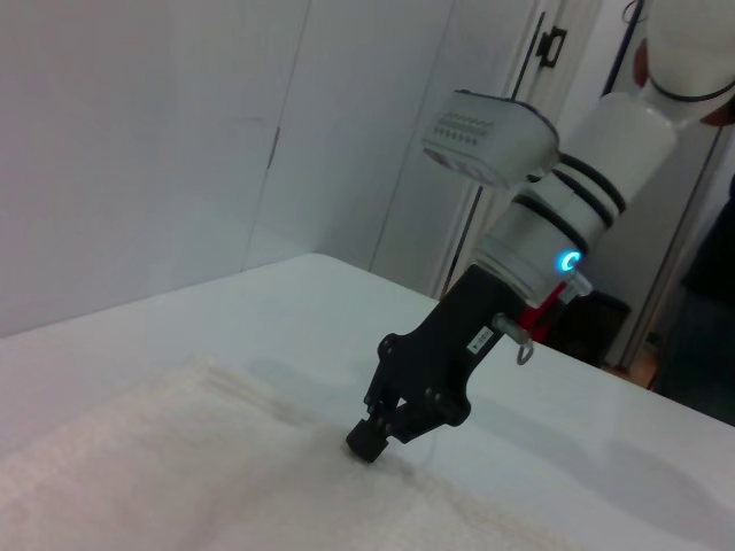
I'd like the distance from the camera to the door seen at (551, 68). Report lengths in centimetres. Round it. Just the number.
211
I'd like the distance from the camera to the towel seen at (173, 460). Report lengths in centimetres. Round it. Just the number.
40
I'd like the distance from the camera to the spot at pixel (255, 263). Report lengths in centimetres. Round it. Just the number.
75
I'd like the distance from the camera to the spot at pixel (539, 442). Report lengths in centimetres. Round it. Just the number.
56
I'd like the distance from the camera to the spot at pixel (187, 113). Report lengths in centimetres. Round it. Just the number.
55
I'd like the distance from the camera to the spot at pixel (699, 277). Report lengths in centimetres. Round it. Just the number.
115
